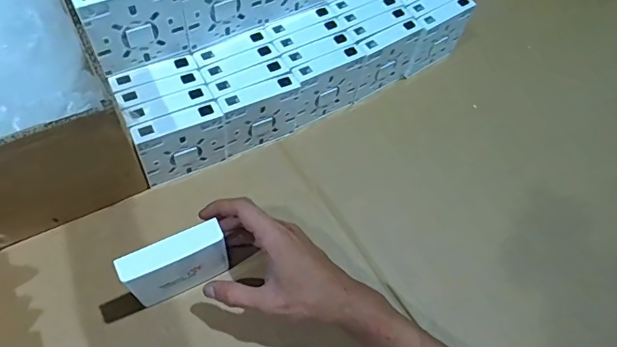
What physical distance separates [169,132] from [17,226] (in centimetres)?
16.5

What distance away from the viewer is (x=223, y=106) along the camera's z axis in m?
0.46

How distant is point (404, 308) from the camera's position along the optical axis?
0.46m

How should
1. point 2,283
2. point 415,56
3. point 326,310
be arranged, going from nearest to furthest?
point 326,310, point 2,283, point 415,56

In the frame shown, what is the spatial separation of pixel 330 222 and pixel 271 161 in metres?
0.10

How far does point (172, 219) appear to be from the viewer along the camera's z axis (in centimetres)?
48.7

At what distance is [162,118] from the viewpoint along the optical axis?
44.1 centimetres

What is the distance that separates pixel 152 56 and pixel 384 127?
0.33m

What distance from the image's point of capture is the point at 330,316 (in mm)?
378

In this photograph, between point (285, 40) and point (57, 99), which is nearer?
point (57, 99)

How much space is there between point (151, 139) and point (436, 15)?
1.166ft

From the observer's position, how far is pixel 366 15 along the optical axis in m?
0.54

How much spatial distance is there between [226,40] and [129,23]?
0.356 ft

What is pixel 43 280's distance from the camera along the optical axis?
440 millimetres

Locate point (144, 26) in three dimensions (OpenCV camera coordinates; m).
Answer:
(-0.150, -0.135, 0.431)

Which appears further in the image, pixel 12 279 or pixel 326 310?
pixel 12 279

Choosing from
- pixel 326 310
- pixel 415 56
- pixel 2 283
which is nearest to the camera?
pixel 326 310

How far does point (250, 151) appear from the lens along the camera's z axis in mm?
522

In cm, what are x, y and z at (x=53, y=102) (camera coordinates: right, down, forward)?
(-22.0, -6.1, 40.6)

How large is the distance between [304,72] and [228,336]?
0.28m

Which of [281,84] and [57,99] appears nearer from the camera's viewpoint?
[57,99]

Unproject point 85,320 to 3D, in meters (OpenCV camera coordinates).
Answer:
(-0.202, 0.133, 0.423)

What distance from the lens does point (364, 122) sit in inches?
25.63
